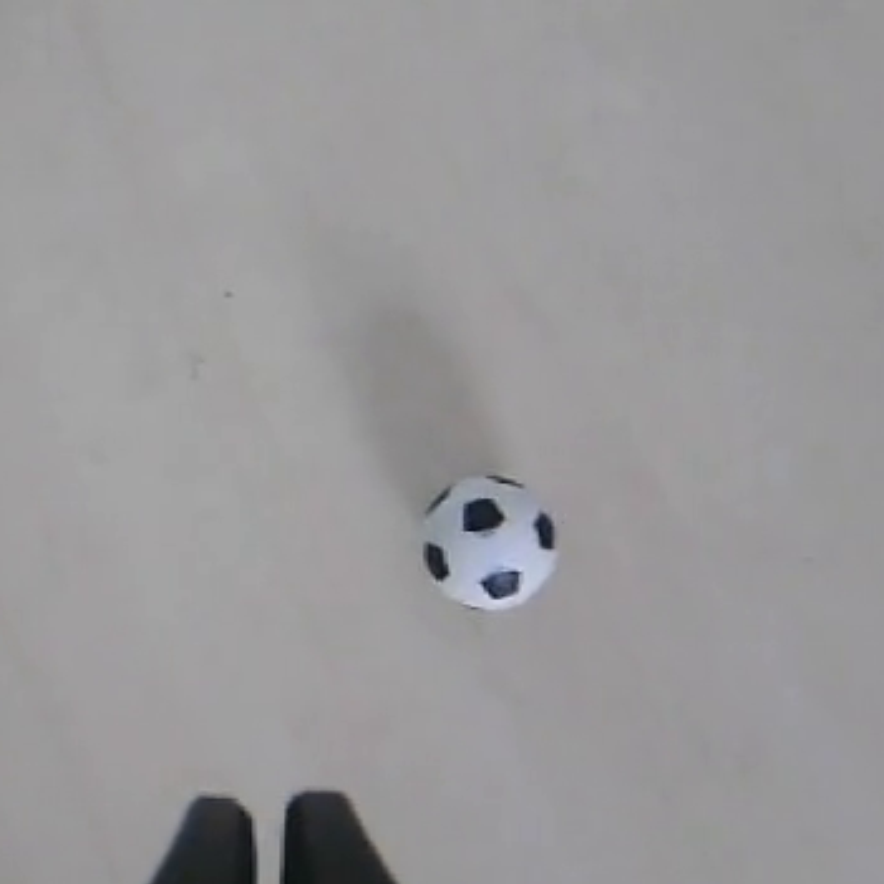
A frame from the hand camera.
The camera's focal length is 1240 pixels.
To fit around the ball, the fingers should spread 0.033 m.
From the viewpoint of this photo, the ball is 0.308 m away.
